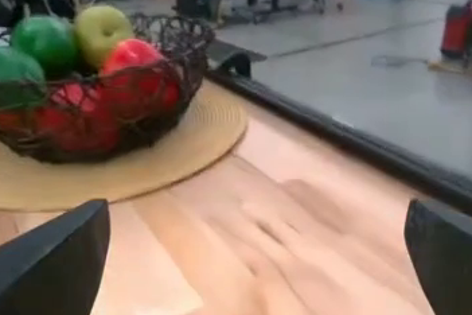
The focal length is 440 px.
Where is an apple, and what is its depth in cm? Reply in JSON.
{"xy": [104, 27], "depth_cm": 51.2}
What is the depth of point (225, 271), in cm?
29.6
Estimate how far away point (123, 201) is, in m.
0.38
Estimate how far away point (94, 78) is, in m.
0.39
